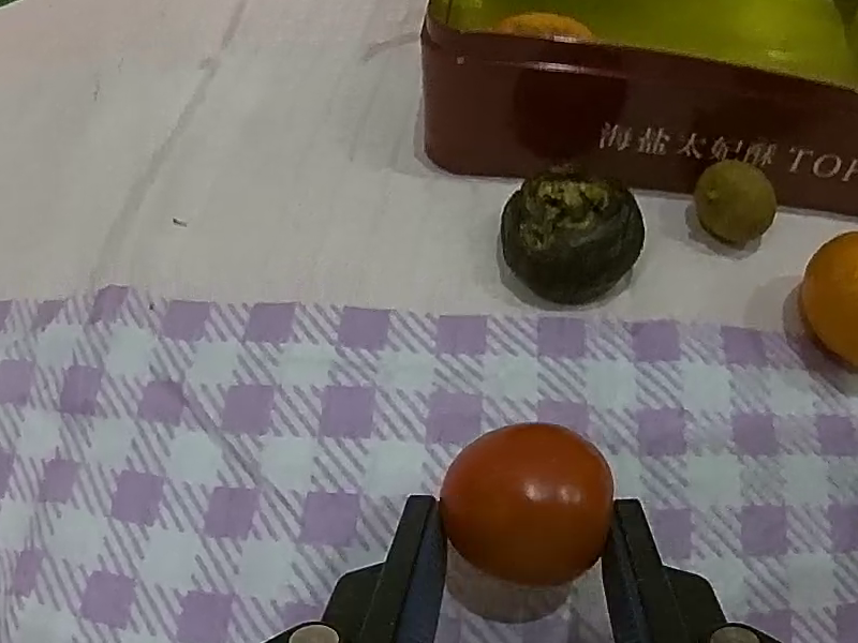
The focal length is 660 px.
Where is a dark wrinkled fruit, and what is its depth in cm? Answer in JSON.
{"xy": [567, 230], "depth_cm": 16.5}
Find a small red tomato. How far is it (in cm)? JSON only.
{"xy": [526, 496], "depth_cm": 10.7}
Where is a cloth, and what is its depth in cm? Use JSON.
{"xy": [90, 322], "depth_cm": 15.9}
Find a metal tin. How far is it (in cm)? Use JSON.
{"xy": [787, 41], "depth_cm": 26.9}
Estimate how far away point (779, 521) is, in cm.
14.9
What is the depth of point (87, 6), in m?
0.260
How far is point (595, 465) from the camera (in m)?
0.115
